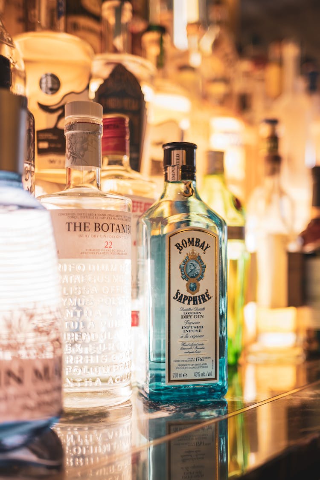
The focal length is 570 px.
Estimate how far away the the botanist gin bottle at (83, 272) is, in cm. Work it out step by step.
Endpoints: (71, 100), (108, 408)
Real span: about 30.2 cm
Span in the image = sqrt((108 - 71)^2 + (408 - 100)^2) = 310 px
Distance from the camera = focal length * real span / span in the image = 570 * 30.2 / 310 = 55.5 cm
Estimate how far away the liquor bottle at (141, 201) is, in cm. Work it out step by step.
Endpoints: (104, 115), (133, 379)
Real span: about 33.1 cm
Span in the image = sqrt((133 - 104)^2 + (379 - 115)^2) = 266 px
Distance from the camera = focal length * real span / span in the image = 570 * 33.1 / 266 = 70.9 cm
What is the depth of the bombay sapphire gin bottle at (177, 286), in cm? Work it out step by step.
Endpoints: (182, 141), (182, 400)
Real span: about 27.1 cm
Span in the image = 400 - 141 = 259 px
Distance from the camera = focal length * real span / span in the image = 570 * 27.1 / 259 = 59.6 cm
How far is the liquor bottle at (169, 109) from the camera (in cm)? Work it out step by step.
Endpoints: (159, 26), (159, 193)
Real span: about 27.3 cm
Span in the image = 193 - 26 = 167 px
Distance from the camera = focal length * real span / span in the image = 570 * 27.3 / 167 = 93.2 cm
